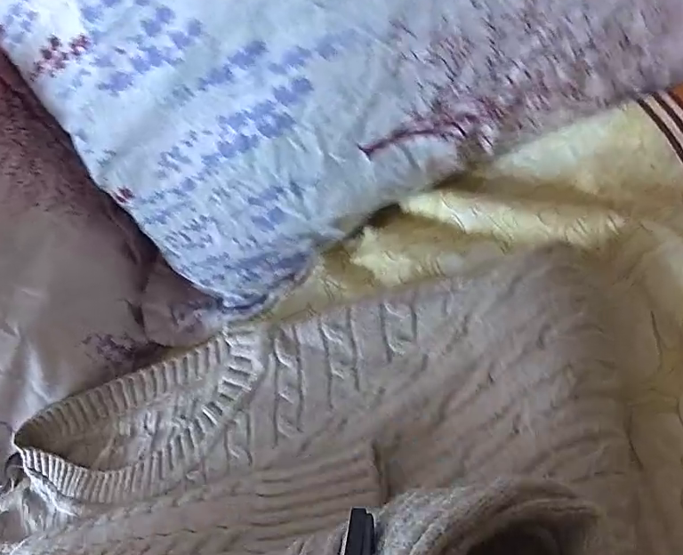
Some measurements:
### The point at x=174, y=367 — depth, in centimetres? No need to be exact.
31

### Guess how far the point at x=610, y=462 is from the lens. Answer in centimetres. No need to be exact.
12

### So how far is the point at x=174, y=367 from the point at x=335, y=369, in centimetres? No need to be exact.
13

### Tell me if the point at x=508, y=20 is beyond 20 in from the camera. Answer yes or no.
no

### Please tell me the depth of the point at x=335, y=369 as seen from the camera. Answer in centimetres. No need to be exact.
22

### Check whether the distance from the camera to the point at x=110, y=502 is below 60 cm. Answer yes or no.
yes

